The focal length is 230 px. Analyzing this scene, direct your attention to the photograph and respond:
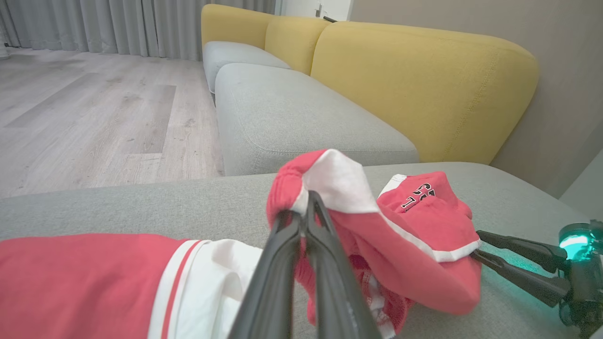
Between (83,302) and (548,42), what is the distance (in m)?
1.199

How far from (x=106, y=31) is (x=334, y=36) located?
2854 mm

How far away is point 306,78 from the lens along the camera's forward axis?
1.233 meters

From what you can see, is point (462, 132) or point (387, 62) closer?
point (462, 132)

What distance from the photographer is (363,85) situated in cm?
104.5

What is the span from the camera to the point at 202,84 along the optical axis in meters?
2.126

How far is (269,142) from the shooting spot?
55.1 centimetres

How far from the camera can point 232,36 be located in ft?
7.655

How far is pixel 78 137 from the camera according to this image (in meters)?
1.034

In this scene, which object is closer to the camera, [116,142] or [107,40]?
[116,142]

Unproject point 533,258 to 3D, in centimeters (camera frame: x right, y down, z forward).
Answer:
(24.1, 8.2, 22.7)

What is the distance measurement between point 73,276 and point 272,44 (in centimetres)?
246.2

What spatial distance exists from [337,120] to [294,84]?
43.2 cm

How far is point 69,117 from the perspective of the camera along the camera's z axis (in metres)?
1.177

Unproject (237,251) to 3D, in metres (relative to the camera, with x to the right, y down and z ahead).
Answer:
(-0.058, 0.064, 0.205)

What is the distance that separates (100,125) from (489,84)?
1.664 meters

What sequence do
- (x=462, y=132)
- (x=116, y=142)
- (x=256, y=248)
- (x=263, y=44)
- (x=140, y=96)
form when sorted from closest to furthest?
(x=256, y=248) < (x=462, y=132) < (x=116, y=142) < (x=140, y=96) < (x=263, y=44)

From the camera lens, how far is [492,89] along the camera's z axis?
0.629 meters

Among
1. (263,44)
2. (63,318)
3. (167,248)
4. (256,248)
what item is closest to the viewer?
(63,318)

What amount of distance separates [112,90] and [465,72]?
6.874 feet

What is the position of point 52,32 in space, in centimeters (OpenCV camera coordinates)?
(-273.9, -162.0, 231.5)

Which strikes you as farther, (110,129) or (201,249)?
(110,129)

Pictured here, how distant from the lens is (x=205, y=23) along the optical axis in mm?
2256
